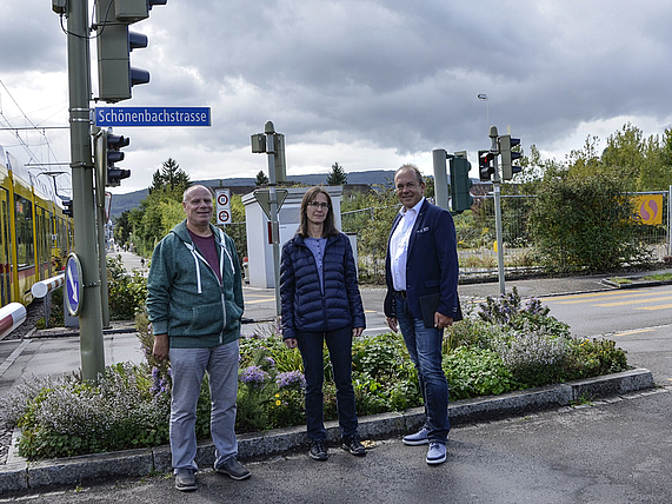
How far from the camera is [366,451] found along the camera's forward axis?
4.88m

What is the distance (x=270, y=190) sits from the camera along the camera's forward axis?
11582 millimetres

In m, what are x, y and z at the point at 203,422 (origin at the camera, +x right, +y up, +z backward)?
(-0.96, -1.23, -4.90)

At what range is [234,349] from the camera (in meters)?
4.57

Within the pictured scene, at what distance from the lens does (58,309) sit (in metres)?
14.5

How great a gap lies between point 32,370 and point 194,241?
5391 mm

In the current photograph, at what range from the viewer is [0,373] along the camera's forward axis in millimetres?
8563

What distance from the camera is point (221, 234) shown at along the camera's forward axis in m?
4.72

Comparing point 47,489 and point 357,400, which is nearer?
point 47,489

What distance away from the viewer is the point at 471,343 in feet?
23.0

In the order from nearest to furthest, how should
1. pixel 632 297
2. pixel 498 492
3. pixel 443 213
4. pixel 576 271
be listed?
pixel 498 492 < pixel 443 213 < pixel 632 297 < pixel 576 271

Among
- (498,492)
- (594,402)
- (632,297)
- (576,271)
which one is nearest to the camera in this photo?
(498,492)

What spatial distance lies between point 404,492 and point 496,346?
9.25 ft

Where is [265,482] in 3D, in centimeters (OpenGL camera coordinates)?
(-46, -149, -436)

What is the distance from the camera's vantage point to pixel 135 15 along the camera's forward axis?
17.3 feet

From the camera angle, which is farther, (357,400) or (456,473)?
(357,400)

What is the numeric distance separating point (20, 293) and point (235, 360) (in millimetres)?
10975

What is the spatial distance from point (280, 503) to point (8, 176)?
41.1 ft

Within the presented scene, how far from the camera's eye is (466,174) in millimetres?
7152

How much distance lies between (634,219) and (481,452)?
1795cm

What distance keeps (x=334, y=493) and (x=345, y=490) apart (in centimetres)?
8

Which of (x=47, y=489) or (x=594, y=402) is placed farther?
(x=594, y=402)

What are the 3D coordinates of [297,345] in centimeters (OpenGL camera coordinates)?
(-28, -69, -494)
